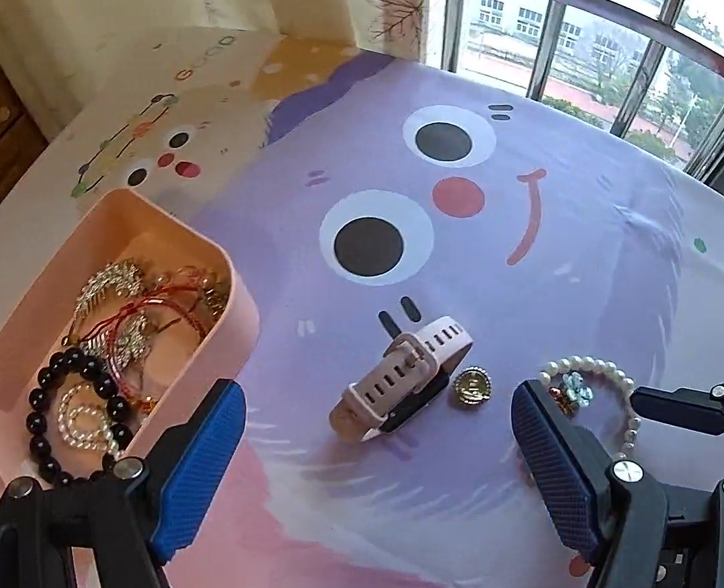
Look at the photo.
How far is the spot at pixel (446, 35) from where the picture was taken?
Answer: It's roughly 0.430 m from the lens.
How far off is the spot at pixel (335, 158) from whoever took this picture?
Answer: It's 0.274 m away.
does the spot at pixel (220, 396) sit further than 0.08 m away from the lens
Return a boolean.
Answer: true
